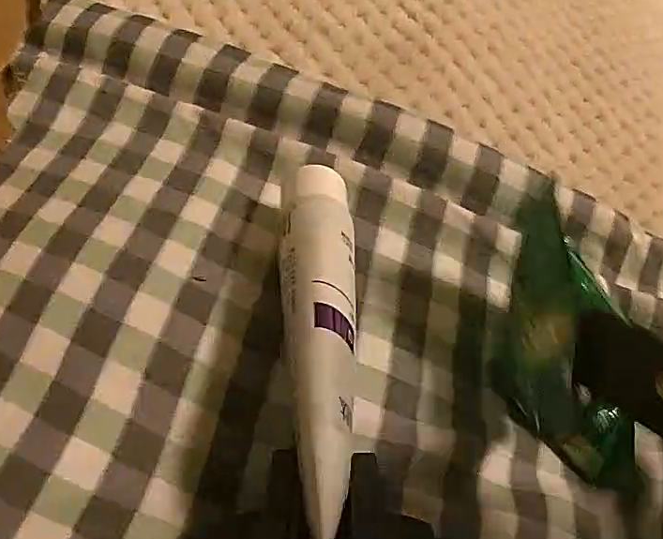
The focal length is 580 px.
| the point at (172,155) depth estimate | 15.1 cm |
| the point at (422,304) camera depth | 14.2 cm |
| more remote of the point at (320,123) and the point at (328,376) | the point at (320,123) |
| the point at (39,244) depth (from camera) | 11.7 cm |
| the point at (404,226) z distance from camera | 15.6 cm |
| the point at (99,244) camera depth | 12.2 cm |
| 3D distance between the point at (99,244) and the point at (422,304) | 7.8 cm |
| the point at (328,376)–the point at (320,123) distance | 9.0 cm |
